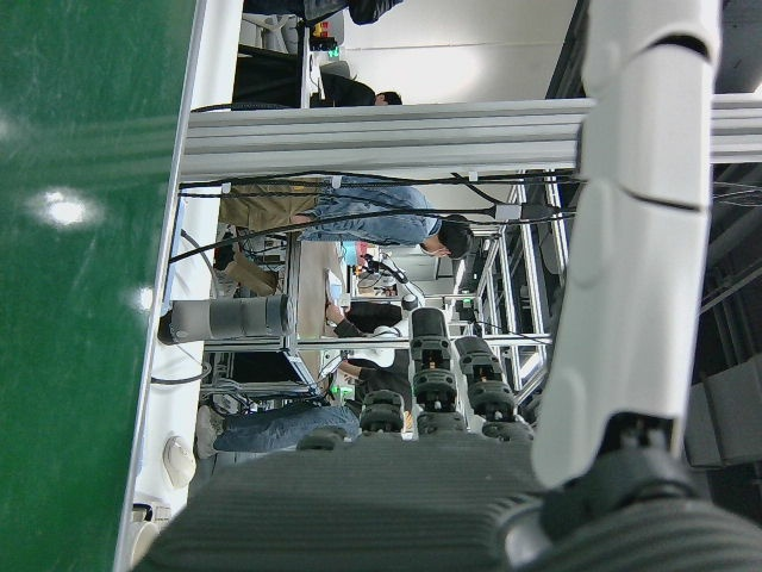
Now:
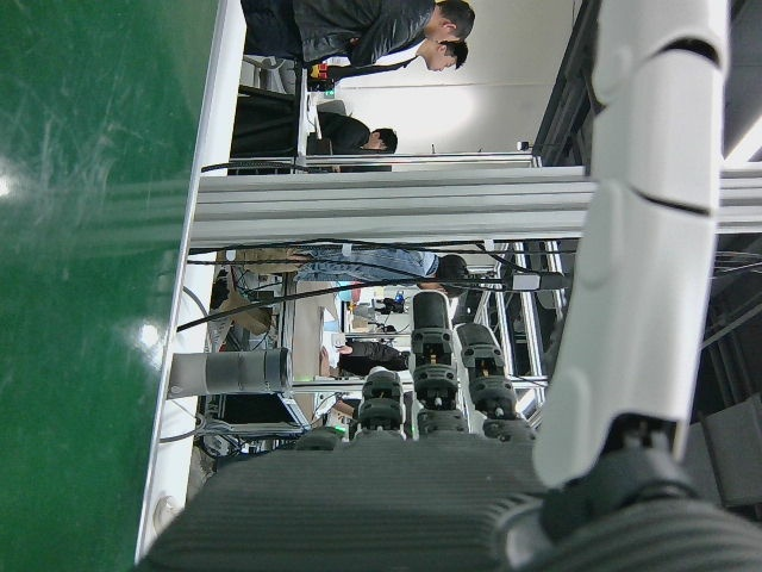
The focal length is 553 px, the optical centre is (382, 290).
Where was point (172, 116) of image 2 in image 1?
[161, 34]
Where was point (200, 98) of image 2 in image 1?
[189, 23]
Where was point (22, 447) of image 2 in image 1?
[29, 296]
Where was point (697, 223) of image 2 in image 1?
on the gripper
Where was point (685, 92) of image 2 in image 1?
moved
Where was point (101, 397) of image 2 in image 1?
[100, 275]
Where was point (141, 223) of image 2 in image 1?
[133, 128]
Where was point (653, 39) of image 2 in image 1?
moved
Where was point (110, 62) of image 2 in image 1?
out of view
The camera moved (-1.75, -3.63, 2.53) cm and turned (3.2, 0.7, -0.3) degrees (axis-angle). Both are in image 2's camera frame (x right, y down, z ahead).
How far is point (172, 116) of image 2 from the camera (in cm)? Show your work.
Same point in image 1: (161, 34)
Lens distortion: small
With the camera's turn undone = (161, 34) rotated by (-3.2, -0.7, 0.3) degrees = (160, 68)
Disparity in y = 68 − 116 = -48 px
Pixels from centre = 68 − 290 = -222 px
Depth = (focal length × move down − pixels from centre × move ahead) / disparity = (553 × (-3.63) − (-222) × 2.53) / (-48) = (-2007.39 − (-561.66)) / (-48) = -1445.73 / (-48) = 30.1 cm
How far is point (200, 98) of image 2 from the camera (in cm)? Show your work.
Same point in image 1: (189, 23)
Lens distortion: small
With the camera's turn undone = (189, 23) rotated by (-3.2, -0.7, 0.3) degrees = (188, 58)
Disparity in y = 58 − 98 = -40 px
Pixels from centre = 58 − 290 = -232 px
Depth = (focal length × move down − pixels from centre × move ahead) / disparity = (553 × (-3.63) − (-232) × 2.53) / (-40) = (-2007.39 − (-586.96)) / (-40) = -1420.43 / (-40) = 35.5 cm
